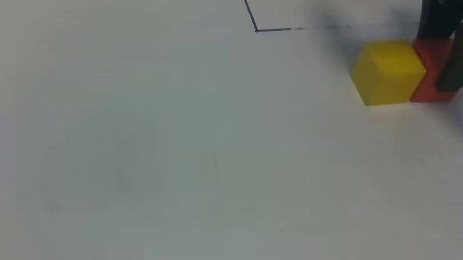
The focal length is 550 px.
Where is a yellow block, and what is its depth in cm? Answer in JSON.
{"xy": [388, 70], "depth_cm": 46.0}
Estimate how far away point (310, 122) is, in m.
0.47
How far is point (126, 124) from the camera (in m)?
0.45
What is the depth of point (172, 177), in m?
0.42
